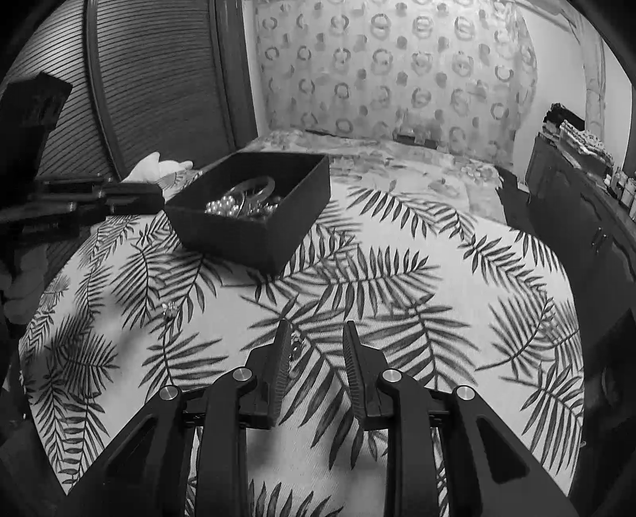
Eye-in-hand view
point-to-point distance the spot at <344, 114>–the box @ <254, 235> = 201.3 centimeters
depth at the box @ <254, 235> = 17.5 centimeters
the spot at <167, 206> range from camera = 19.9 centimeters
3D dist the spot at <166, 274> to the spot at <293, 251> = 13.4 centimeters
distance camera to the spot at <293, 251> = 21.8 centimeters
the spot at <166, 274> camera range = 21.7 centimeters
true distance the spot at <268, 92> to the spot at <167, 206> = 223.7 centimeters
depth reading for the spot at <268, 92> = 178.5 centimeters
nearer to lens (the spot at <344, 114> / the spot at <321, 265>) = the spot at <321, 265>
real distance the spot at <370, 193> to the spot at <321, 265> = 13.0 centimeters
